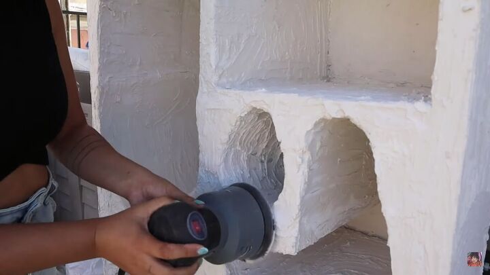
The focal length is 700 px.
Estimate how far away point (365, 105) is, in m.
0.927
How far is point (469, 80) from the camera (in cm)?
84.4
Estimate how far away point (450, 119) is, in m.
0.863
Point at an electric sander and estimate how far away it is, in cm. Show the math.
Location: (218, 225)
Edge pixels: (148, 229), (272, 221)
Size in pixels = √((272 - 148)² + (229 - 221)²) = 124 px
True size ≈ 18.0 cm
Distance from the camera = focal length × true size / size in pixels = 700 × 18.0 / 124 = 101.6 cm
